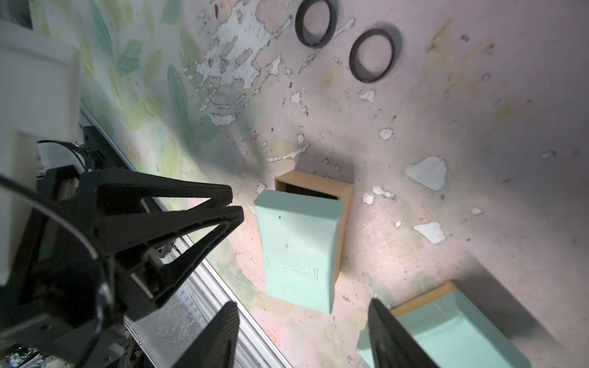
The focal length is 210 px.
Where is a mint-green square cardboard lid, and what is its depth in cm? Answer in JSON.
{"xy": [297, 220], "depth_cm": 11.8}
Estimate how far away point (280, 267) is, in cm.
13.7
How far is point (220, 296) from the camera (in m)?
0.28
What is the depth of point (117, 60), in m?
0.23
